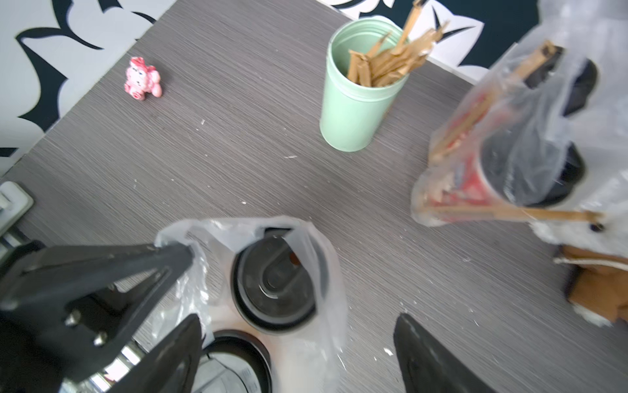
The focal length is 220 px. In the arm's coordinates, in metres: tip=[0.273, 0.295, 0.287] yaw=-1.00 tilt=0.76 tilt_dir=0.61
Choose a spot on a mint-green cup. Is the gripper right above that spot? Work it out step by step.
Mint-green cup: at (356, 105)
Going straight down, the gripper lands at: (309, 285)
Error right in the image ≈ 0.062 m
Error up in the image ≈ 0.215 m
Image right, in the arm's axes = (cos(yaw), sin(yaw)) = (cos(-1.00), sin(-1.00)) = (0.540, -0.841)
Image up, in the arm's axes = (-sin(yaw), cos(yaw)) = (0.841, 0.540)
Move = error right × image right + error up × image up = 0.062 × (0.540, -0.841) + 0.215 × (0.841, 0.540) = (0.214, 0.064) m
Goal = tip + move = (0.273, 0.295) + (0.214, 0.064) = (0.487, 0.359) m
Distance to move = √(0.214² + 0.064²) = 0.223 m
Lined up (within 0.02 m)? 0.223 ≥ 0.02, so no
